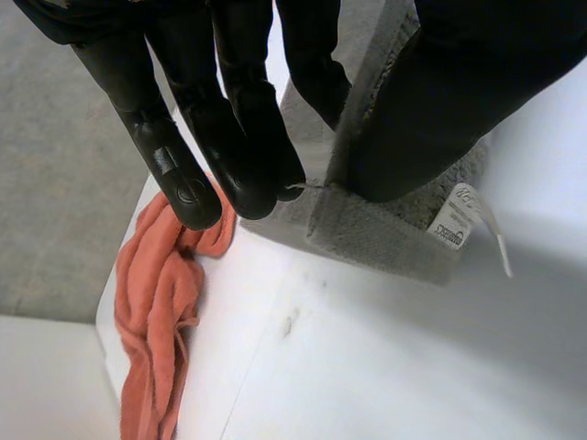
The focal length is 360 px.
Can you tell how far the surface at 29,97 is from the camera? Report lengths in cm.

62.2

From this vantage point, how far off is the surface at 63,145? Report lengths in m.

0.667

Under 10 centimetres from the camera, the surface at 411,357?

no

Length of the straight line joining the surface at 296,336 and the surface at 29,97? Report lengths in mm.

646

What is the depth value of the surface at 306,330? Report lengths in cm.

29.4

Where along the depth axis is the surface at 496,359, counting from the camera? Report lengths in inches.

7.3

